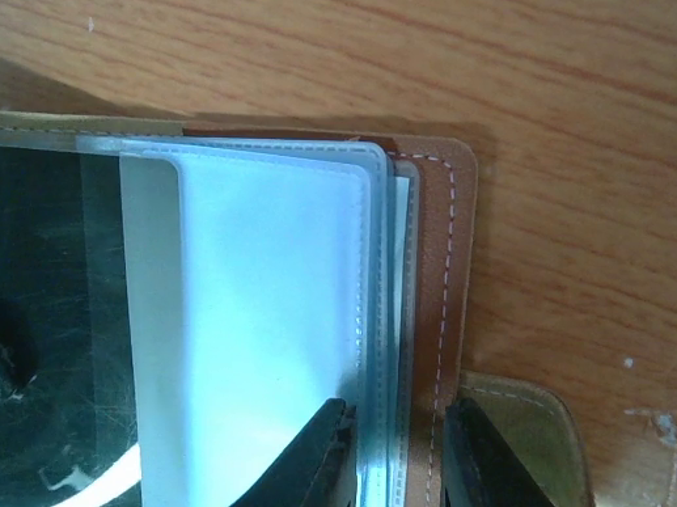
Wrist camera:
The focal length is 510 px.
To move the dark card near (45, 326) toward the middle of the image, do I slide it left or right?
right

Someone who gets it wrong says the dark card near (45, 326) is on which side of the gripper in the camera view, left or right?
right

